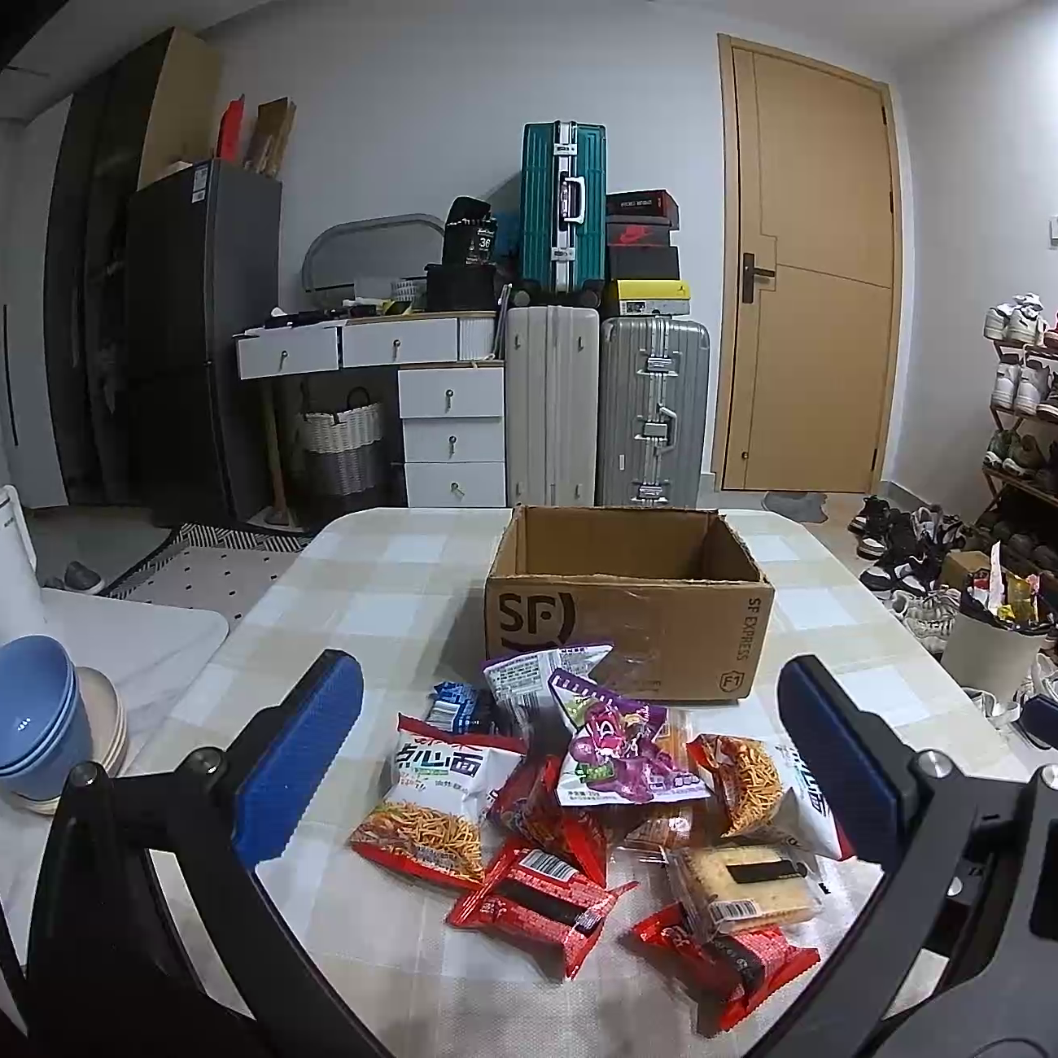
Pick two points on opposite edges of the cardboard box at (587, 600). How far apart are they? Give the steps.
Actual size ≈ 21.3 cm
Endpoints: (485, 596), (770, 609)
Size in the image = √((770 − 485)² + (609 − 596)²) = 285 px
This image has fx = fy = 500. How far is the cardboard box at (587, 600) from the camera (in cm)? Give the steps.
Distance from the camera = focal length × actual size / size in the image = 500 × 21.3 / 285 = 37.4 cm
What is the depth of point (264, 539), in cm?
175.5
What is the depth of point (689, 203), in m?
1.950
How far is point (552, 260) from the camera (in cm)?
166.2
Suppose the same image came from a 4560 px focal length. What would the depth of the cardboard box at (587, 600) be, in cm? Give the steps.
Distance from the camera = focal length × actual size / size in the image = 4560 × 21.3 / 285 = 340.8 cm
